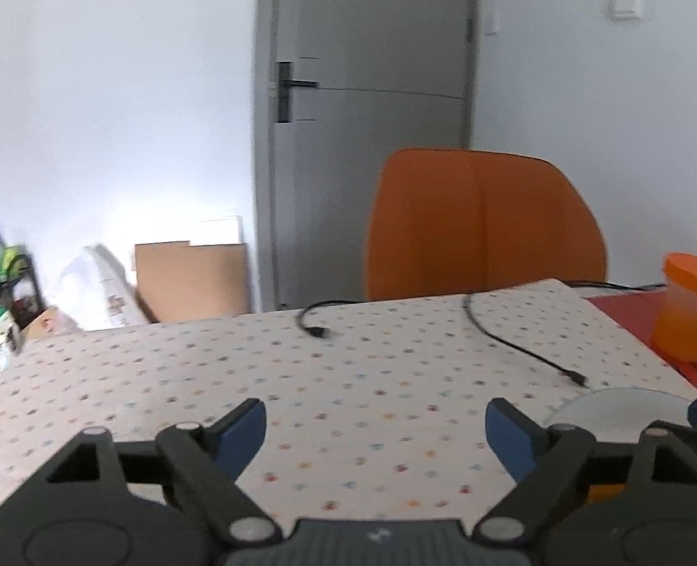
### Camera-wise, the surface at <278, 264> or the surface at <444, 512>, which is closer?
surface at <444, 512>

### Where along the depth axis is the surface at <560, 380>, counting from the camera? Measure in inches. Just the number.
13.9

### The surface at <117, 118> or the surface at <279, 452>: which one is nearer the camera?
surface at <279, 452>

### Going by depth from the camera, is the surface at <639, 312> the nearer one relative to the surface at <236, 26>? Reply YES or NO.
YES

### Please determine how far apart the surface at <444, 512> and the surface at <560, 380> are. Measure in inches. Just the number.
7.5

